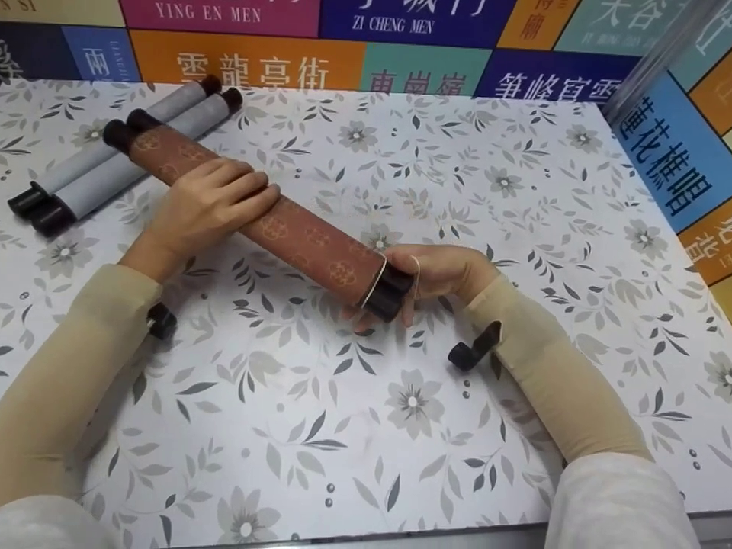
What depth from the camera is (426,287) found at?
0.508m

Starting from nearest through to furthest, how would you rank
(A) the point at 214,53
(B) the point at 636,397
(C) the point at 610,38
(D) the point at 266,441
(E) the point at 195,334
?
(D) the point at 266,441
(E) the point at 195,334
(B) the point at 636,397
(A) the point at 214,53
(C) the point at 610,38

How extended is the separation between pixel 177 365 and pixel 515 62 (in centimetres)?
76.7

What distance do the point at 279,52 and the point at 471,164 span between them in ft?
1.246

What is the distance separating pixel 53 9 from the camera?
22.26 inches

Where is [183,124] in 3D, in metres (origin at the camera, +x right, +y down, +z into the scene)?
(-0.276, -0.228, 0.583)

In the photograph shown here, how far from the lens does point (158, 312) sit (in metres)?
0.402

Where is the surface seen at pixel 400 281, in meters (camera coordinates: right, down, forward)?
(0.037, 0.008, 0.448)

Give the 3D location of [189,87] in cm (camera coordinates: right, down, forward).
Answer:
(-28.9, -30.7, 63.3)

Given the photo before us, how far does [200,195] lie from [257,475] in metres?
0.291

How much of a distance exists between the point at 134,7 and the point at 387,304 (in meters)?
0.603

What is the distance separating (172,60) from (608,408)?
2.588ft

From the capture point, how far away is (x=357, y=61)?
2.353 feet

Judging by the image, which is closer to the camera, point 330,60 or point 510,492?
point 510,492

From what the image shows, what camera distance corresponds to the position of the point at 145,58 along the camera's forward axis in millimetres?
647

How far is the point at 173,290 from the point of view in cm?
48.4

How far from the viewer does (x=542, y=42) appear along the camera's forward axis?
2.435ft

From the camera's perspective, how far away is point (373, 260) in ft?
1.447

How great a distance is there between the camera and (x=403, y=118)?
74.0 cm

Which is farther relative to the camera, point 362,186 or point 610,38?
point 610,38

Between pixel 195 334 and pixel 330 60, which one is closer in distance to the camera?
pixel 195 334

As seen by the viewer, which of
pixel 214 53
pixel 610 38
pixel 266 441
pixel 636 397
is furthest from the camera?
pixel 610 38

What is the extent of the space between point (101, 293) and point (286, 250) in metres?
0.184
